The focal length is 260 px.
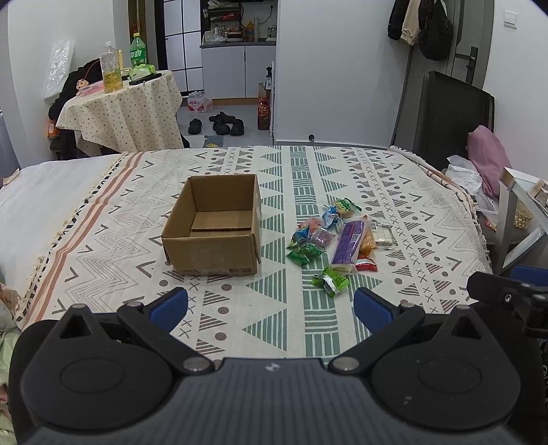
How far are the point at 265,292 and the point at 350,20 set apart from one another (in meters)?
1.686

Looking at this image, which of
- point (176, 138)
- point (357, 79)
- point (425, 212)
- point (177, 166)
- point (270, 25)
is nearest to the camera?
point (425, 212)

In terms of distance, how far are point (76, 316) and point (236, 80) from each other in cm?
294.6

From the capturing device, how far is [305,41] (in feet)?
4.285

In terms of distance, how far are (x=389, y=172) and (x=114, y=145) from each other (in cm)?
105.3

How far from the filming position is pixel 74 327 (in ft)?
0.218

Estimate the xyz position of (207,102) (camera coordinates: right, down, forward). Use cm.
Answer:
(-69.1, -134.9, 243.8)

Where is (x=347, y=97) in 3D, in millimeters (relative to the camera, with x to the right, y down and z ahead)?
(527, -909, 1559)

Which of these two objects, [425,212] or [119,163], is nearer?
[425,212]

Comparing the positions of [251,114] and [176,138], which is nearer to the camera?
[176,138]

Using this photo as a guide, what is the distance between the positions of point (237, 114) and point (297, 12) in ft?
4.427

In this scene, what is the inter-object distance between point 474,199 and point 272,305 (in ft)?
2.575

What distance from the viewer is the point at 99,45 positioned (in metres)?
1.106

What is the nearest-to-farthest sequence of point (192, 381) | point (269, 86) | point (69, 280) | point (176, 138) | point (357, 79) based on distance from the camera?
point (192, 381) → point (69, 280) → point (176, 138) → point (357, 79) → point (269, 86)

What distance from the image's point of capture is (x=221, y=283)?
17.21 inches

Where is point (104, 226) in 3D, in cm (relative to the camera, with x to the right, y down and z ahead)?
(-42.2, -0.3, 54.6)

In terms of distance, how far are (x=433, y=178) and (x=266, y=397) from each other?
84.0 cm

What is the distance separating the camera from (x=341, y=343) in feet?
1.177

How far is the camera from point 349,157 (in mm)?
800

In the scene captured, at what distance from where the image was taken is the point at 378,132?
1718 mm

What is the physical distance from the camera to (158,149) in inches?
38.80

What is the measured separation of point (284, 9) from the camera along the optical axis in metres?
1.148

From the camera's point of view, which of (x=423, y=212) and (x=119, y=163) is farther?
(x=119, y=163)
